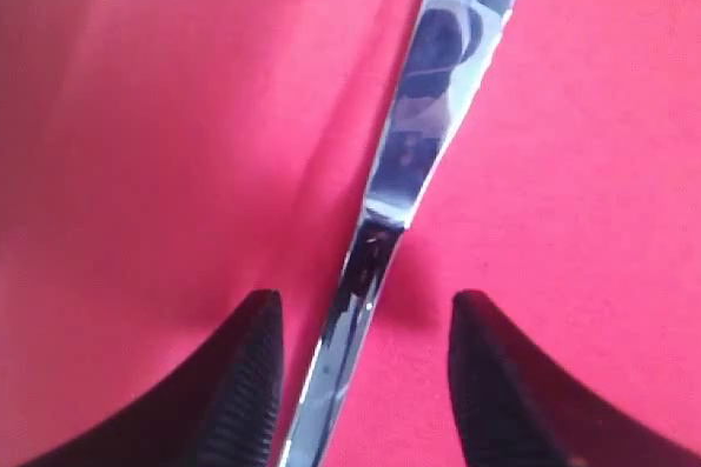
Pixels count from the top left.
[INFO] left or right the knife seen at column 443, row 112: right
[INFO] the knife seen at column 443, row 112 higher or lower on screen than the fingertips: higher
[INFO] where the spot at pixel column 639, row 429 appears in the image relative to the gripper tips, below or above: below
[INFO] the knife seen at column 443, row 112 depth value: 0.12 m
